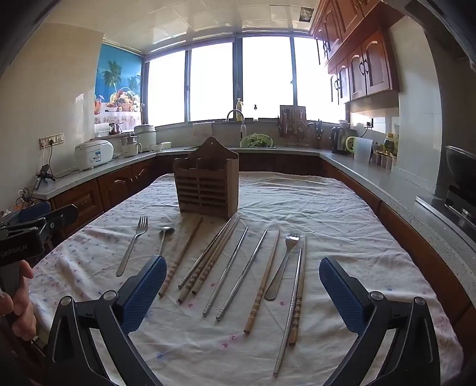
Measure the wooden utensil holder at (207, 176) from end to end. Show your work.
Real size: about 18.9 cm
Endpoints: (205, 214), (206, 139)
Apparent size = sqrt((206 - 205)^2 + (214 - 139)^2) = 75 px
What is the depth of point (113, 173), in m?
1.054
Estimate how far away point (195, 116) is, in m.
2.084
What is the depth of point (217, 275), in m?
0.256
